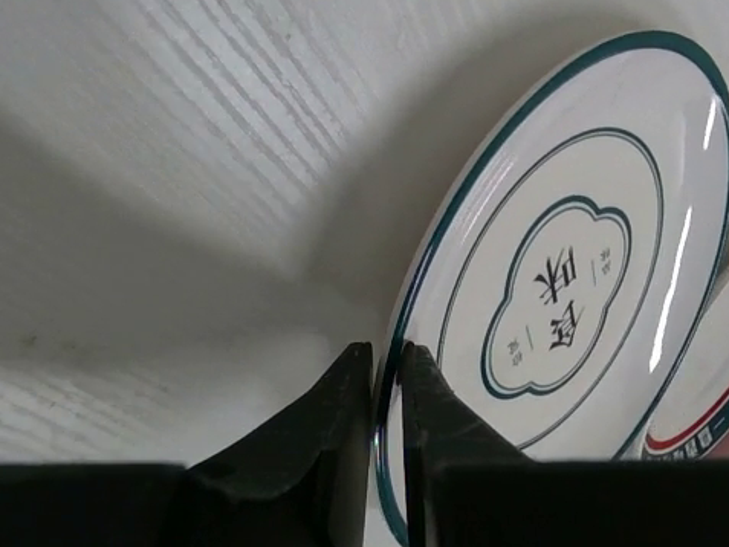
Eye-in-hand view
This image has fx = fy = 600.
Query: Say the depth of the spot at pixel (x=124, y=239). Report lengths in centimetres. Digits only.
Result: 11.2
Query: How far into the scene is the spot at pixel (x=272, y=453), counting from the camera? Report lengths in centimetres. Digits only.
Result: 8.1
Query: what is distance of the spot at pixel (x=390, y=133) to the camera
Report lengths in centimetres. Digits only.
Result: 13.5
